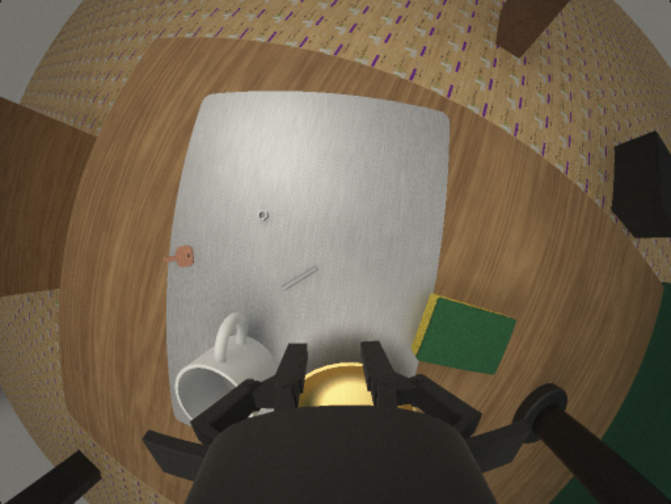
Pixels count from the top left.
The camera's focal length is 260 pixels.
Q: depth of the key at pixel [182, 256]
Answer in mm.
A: The key at pixel [182, 256] sits about 250 mm away.
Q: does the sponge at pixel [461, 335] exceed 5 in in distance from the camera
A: Yes
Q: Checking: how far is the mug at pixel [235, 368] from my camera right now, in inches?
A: That's 7 in.
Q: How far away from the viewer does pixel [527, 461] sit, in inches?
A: Roughly 9 in.
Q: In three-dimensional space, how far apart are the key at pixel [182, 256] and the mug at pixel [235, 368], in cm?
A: About 14 cm, straight-line.
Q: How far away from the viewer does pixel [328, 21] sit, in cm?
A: Its depth is about 85 cm.
